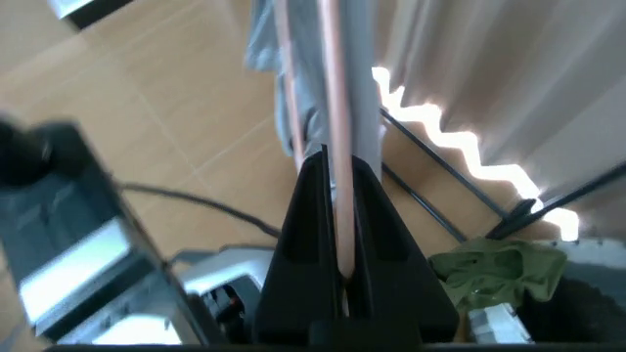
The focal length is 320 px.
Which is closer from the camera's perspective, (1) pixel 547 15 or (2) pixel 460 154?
(1) pixel 547 15

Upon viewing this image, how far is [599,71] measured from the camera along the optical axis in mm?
638

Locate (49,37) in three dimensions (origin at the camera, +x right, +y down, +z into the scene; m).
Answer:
(-1.380, -0.740, 1.644)

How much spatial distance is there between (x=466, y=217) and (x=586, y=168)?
1.171ft

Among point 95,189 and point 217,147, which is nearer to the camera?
point 95,189

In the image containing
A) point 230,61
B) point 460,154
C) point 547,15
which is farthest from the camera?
point 230,61

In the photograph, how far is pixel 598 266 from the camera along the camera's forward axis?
2.315 feet

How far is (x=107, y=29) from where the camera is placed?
1621mm

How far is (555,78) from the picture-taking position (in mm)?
707

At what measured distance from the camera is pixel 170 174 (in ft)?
4.094

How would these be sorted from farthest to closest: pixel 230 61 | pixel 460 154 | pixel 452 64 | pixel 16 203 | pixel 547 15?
pixel 230 61 > pixel 460 154 > pixel 452 64 > pixel 547 15 > pixel 16 203

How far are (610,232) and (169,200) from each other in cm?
140.1

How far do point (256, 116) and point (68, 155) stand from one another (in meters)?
0.929

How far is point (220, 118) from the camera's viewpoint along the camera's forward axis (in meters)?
1.340

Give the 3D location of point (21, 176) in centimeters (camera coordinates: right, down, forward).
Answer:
(-36.4, -0.2, 39.2)

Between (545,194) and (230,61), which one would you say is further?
(230,61)

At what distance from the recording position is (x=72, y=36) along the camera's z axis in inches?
63.98

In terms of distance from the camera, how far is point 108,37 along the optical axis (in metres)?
1.595

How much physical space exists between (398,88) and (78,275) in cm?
105.8

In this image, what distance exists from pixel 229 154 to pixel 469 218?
0.910 metres

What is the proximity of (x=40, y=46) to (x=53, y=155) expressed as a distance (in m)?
1.721

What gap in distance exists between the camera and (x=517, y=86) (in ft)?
2.596

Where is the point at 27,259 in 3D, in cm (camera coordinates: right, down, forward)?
(-34.4, 9.8, 37.9)
